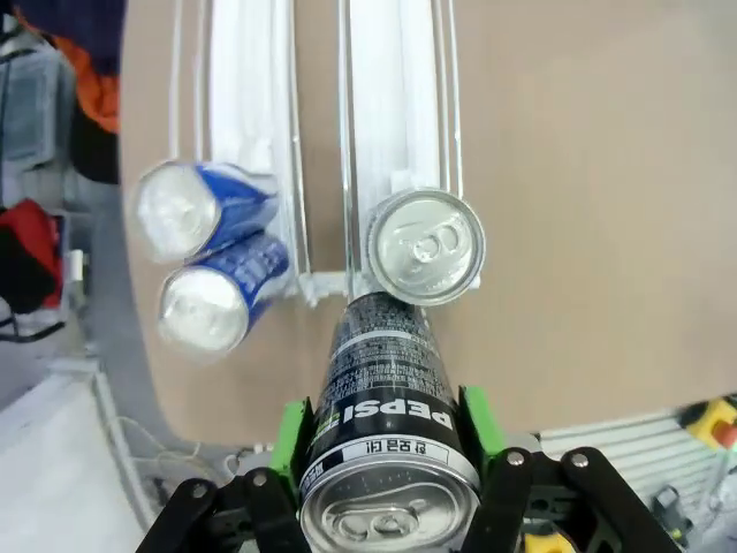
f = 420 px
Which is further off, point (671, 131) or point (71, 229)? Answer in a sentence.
It would be point (71, 229).
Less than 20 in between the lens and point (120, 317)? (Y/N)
N
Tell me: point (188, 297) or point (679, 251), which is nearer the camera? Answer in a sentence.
It's point (188, 297).
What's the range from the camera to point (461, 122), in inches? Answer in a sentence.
It's roughly 12.3 in from the lens.
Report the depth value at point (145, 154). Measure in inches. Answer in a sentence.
I'd say 12.6 in.
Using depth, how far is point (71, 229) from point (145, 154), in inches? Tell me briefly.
45.2 in or so.
